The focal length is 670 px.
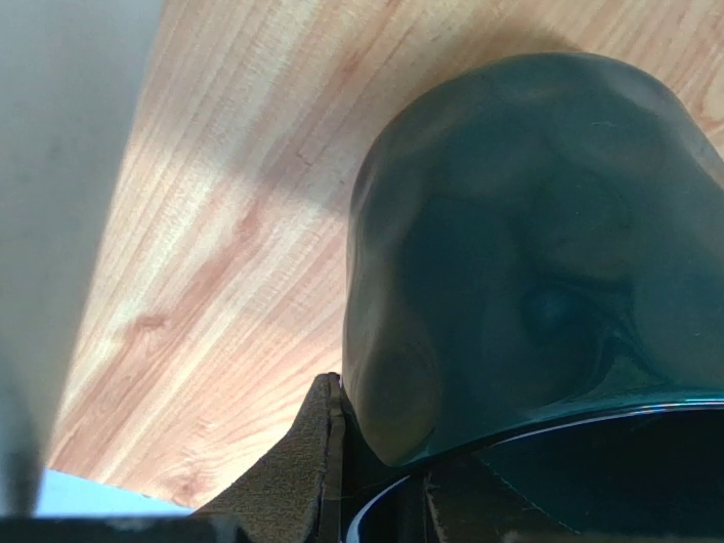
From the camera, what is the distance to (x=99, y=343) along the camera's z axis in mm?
228

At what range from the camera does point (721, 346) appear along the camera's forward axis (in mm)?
94

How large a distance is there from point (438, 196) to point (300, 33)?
0.057m

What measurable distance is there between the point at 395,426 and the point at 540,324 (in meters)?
0.027

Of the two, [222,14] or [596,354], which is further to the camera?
[222,14]

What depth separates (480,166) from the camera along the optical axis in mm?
124

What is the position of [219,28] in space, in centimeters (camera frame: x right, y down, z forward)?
(-3.2, -5.5, 15.4)

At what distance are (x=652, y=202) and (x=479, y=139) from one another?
0.114ft

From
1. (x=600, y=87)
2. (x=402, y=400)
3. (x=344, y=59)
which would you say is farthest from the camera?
(x=344, y=59)

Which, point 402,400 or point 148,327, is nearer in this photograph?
point 402,400

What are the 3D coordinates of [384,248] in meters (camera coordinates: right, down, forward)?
(0.004, -0.004, 0.128)

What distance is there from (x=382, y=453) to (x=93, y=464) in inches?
8.84

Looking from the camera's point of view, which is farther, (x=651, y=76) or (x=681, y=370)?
(x=651, y=76)

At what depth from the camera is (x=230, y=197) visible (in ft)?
0.609

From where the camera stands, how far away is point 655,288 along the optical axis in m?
0.100

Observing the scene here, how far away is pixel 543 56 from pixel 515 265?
63mm

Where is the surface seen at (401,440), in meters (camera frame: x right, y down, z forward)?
(0.006, 0.025, 0.099)

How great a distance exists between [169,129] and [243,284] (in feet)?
0.181

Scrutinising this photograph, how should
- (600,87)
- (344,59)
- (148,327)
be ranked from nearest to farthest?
(600,87) < (344,59) < (148,327)

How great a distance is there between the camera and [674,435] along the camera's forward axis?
14.9 cm

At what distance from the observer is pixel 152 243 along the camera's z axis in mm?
197

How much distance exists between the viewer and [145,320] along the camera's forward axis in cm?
21.9

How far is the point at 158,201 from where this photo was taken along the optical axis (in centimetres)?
18.6
